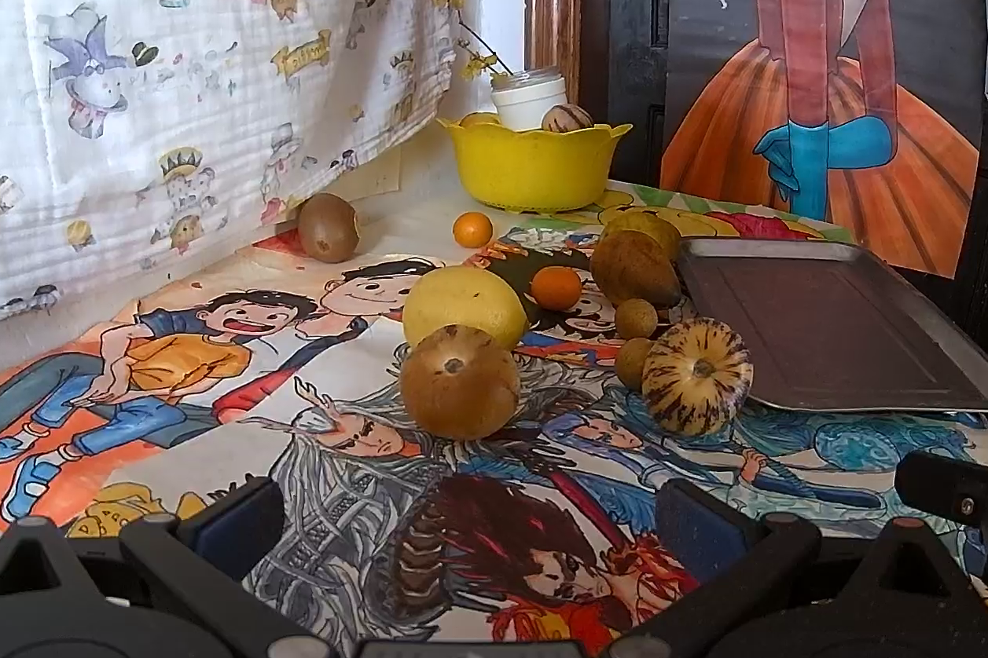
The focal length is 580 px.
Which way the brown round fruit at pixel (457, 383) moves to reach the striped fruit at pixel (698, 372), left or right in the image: right.
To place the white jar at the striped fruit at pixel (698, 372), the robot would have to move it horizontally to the right in the image.
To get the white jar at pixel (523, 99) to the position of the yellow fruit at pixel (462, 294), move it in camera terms 61 mm left, 233 mm down and 299 mm back.
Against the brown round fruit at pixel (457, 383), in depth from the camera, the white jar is farther.
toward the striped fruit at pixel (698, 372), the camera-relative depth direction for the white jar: closer
